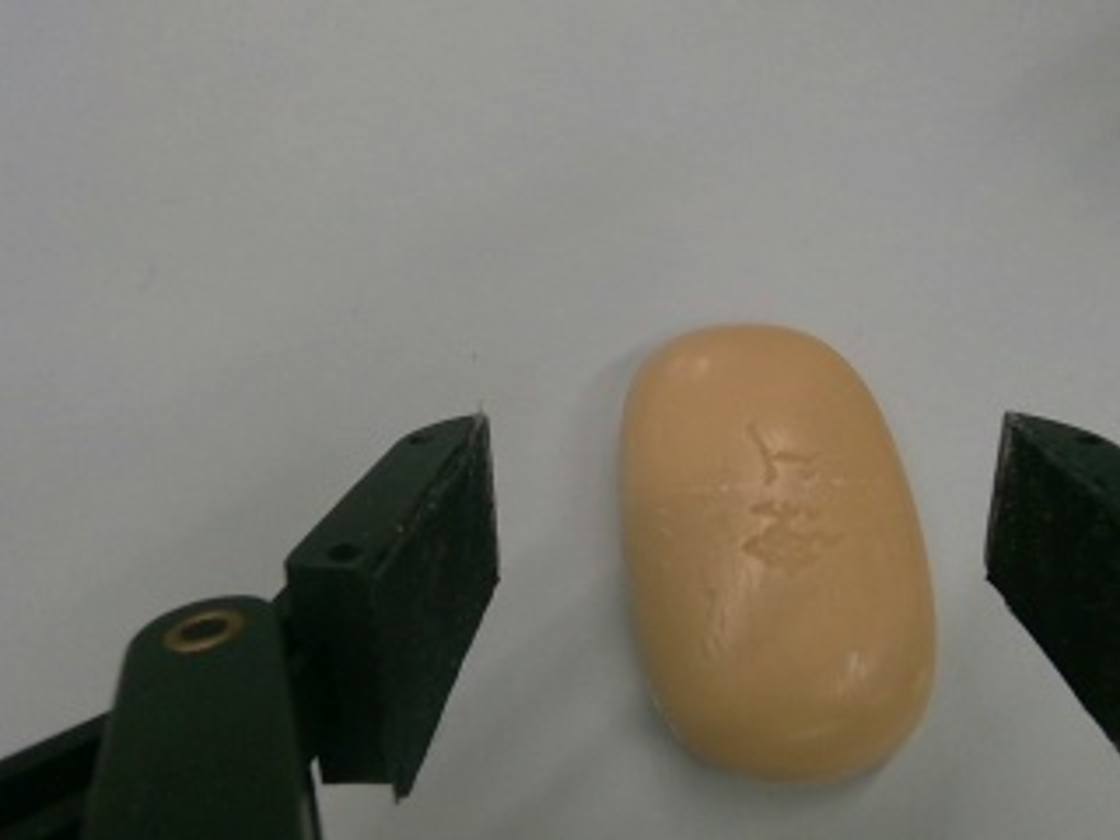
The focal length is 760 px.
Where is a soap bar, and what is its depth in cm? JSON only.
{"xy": [782, 600], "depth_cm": 12.9}
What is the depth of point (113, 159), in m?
0.196
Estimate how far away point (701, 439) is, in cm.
14.5
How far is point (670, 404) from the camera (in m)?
0.150
